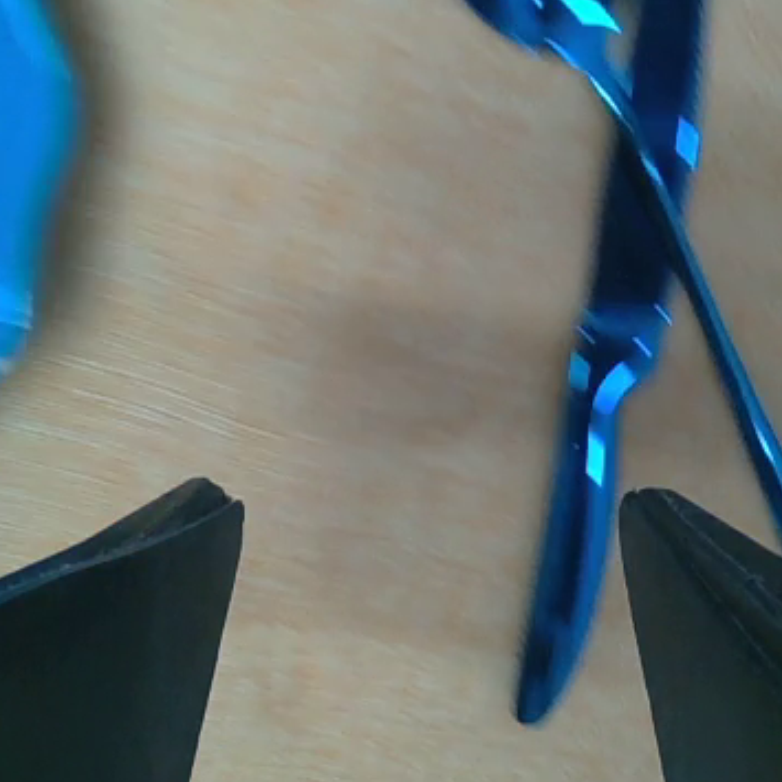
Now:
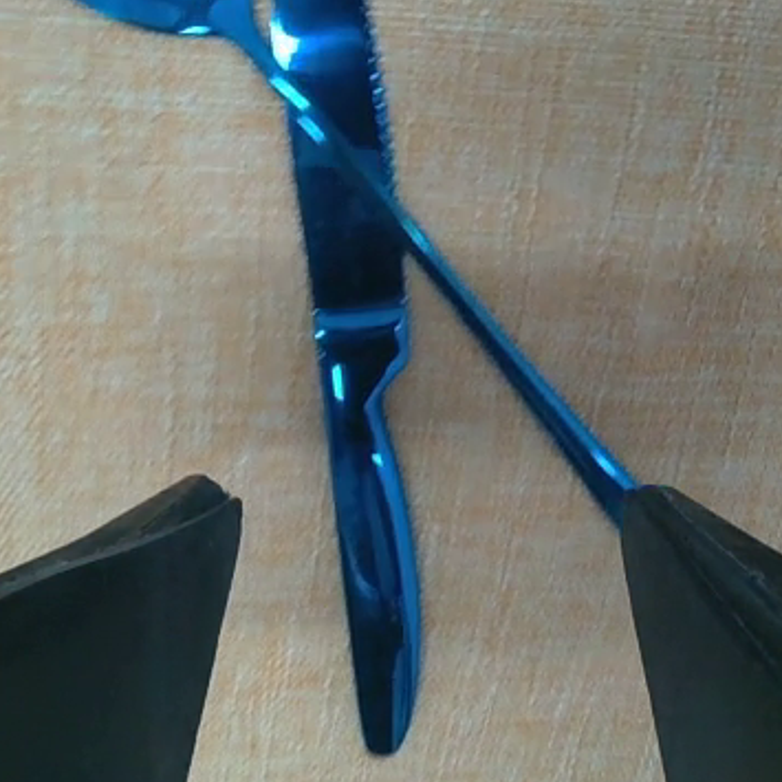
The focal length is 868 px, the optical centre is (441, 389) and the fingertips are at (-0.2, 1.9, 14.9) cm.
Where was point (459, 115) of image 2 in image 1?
[753, 167]
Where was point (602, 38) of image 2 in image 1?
out of view
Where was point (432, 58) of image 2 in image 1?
[744, 114]
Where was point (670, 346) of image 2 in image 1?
out of view
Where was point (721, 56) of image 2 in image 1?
out of view
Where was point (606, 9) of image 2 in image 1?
out of view
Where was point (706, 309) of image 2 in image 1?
out of view
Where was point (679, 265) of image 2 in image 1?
out of view
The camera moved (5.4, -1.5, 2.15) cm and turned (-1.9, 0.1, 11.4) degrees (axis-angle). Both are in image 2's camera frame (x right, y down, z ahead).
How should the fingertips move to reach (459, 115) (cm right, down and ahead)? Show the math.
In image 1: (753, 167)
Lens distortion: small
Corrected for the turn = (753, 167) rotated by (1.9, -0.1, -11.4) degrees = (701, 78)
Disparity in x = 701 - 459 = 242 px
Pixels from centre = 701 - 441 = 260 px
Depth = (focal length * move right - pixels from centre * move ahead) / disparity = (868 * 5.4 - 260 * 2.15) / 242 = (4687.2 - 559) / 242 = 4128.2 / 242 = 17.1 cm
Right of the camera = (x - centre x) * depth / focal length = (459 - 441) * 17.1 / 868 = 0.4 cm
Down from the camera = (y - centre y) * depth / focal length = (115 - 389) * 17.1 / 868 = -5.4 cm
Offset = (right, down, depth) - fingertips = (0.4, -5.4, 17.1) - (-0.2, 1.9, 14.9) = (0.6, -7.3, 2.2) cm
Would the fingertips close on that exact spot? no
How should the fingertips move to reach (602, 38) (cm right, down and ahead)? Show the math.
In image 1: out of view, so can't triangulate
Estimated depth ~ 16.4 cm
Right of the camera = (x - centre x) * depth / focal length = (602 - 441) * 16.4 / 868 = 3.0 cm
Down from the camera = (y - centre y) * depth / focal length = (38 - 389) * 16.4 / 868 = -6.6 cm
Offset = (right, down, depth) - fingertips = (3.0, -6.6, 16.4) - (-0.2, 1.9, 14.9) = (3.2, -8.5, 1.5) cm
Would the fingertips close on that exact spot? no
